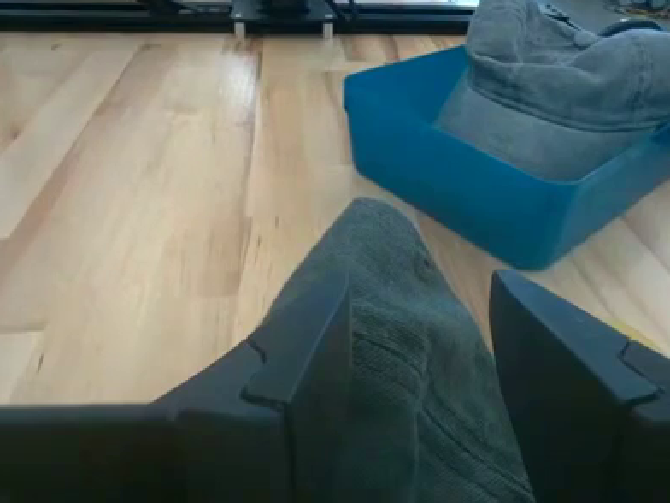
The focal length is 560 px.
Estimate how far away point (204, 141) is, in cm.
44.8
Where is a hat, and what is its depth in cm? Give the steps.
Location: (568, 91)
Edges: (467, 53), (661, 125)
Span in the image = sqrt((661 - 467)**2 + (125 - 53)**2) = 207 px
Actual span ~ 14.3 cm
Depth = focal length * actual span / span in the image = 560 * 14.3 / 207 = 38.7 cm
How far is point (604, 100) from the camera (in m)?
0.364
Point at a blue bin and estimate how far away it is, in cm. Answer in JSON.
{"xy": [525, 214], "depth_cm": 30.7}
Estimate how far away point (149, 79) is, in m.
0.549
